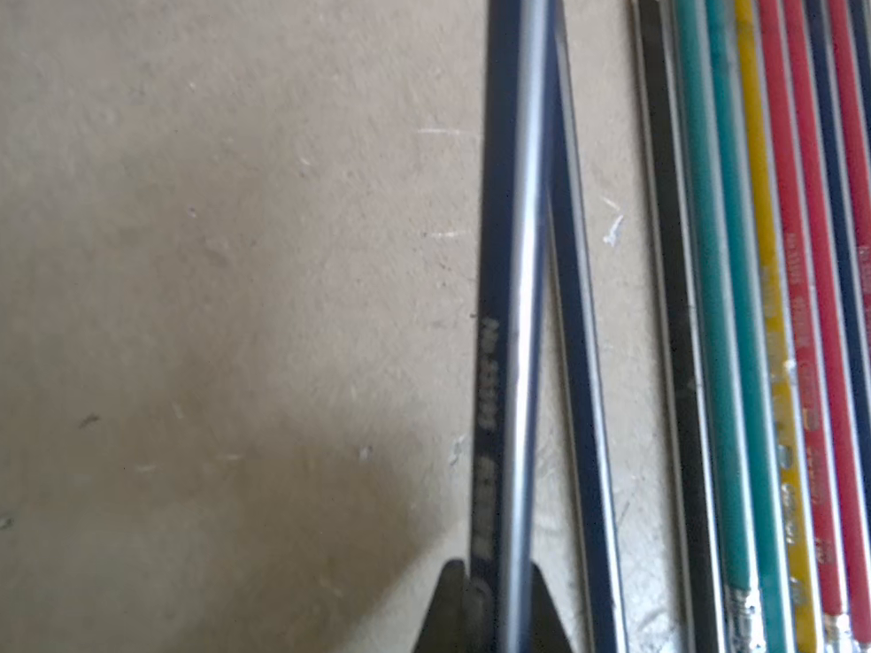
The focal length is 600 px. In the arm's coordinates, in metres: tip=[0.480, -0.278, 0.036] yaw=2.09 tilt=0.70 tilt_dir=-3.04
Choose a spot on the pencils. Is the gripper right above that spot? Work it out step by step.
Pencils: at (791, 334)
Where the gripper would land: (456, 563)
Offset right in the picture: about 0.079 m
Offset up in the picture: about 0.041 m
Picture right, in the arm's axes = (cos(yaw), sin(yaw)) = (cos(2.09), sin(2.09)) = (-0.496, 0.868)
Picture up, in the arm's axes = (-sin(yaw), cos(yaw)) = (-0.868, -0.496)
Move = offset right * picture right + offset up * picture up = 0.079 * (-0.496, 0.868) + 0.041 * (-0.868, -0.496) = (-0.075, 0.048) m
New position = tip + move = (0.480, -0.278) + (-0.075, 0.048) = (0.405, -0.230) m
Distance to move = sqrt((-0.075)^2 + 0.048^2) = 0.089 m
Lined up (within 0.02 m)? 0.089 >= 0.02, so no
